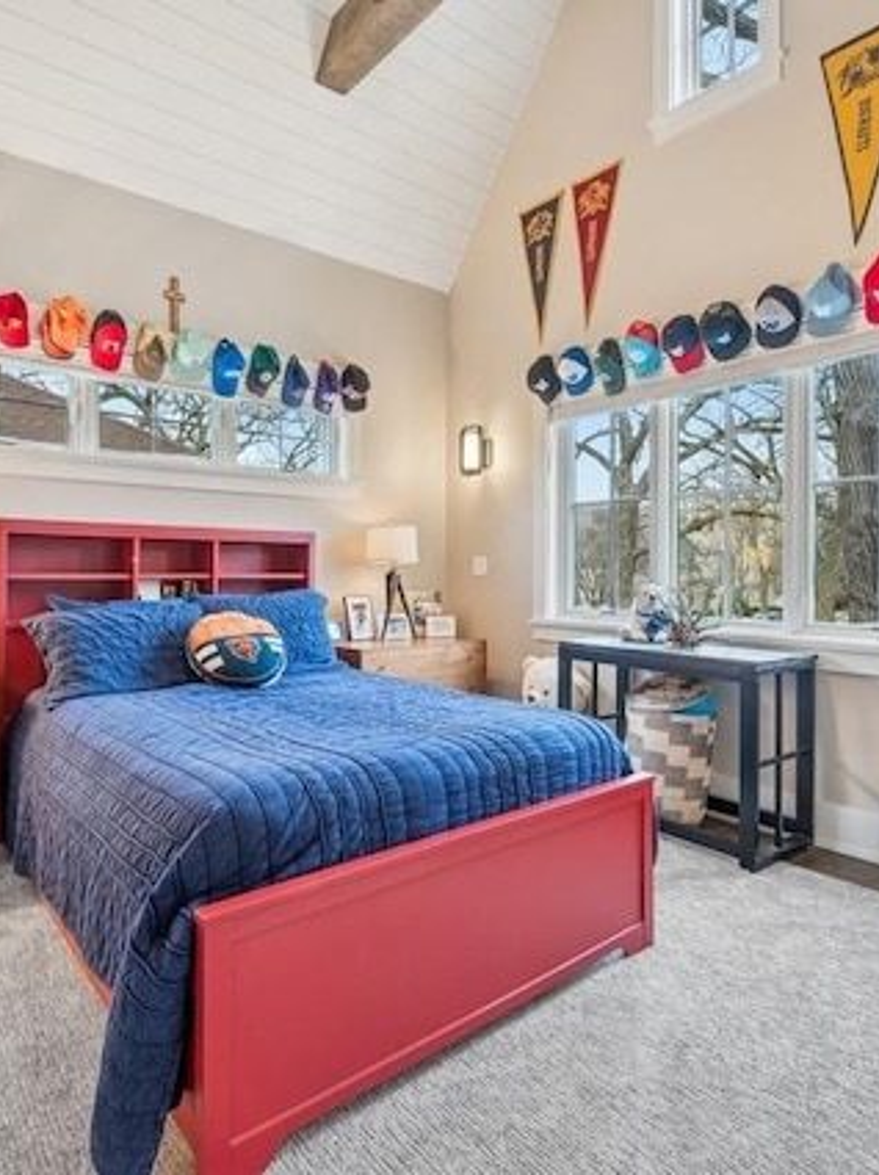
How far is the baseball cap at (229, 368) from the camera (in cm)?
398.6
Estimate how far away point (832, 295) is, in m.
3.054
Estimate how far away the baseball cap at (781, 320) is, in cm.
321.5
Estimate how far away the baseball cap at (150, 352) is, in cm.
375.2
